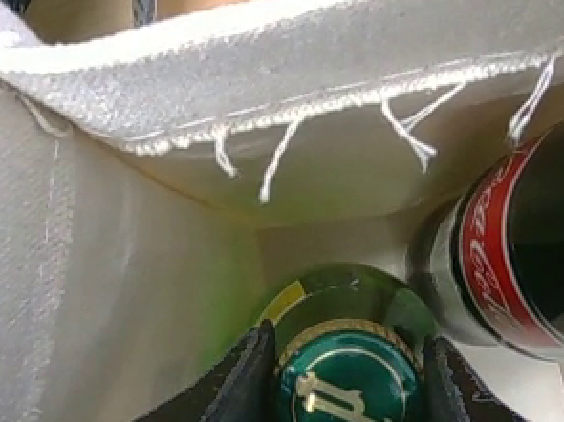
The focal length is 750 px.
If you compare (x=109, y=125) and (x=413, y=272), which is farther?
(x=413, y=272)

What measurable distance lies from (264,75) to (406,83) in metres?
0.020

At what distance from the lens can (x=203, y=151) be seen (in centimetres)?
11.1

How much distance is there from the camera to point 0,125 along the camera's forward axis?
0.081 meters

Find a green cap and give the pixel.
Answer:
(348, 405)

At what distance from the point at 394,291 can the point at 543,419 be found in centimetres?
18.5

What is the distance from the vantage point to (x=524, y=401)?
31.8cm

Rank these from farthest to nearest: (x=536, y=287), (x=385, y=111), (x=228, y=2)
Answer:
(x=228, y=2)
(x=536, y=287)
(x=385, y=111)

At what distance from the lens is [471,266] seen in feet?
0.627

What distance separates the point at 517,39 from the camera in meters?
0.094

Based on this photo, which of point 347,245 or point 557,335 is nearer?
point 557,335

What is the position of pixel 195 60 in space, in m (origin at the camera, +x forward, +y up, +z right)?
(0.086, 0.016, -0.009)

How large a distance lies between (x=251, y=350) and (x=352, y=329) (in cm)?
2.1

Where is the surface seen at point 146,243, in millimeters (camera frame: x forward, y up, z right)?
(126, -5, -22)

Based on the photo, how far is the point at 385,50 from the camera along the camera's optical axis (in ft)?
0.300

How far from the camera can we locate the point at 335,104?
100mm

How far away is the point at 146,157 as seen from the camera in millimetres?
107

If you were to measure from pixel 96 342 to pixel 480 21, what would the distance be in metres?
0.066
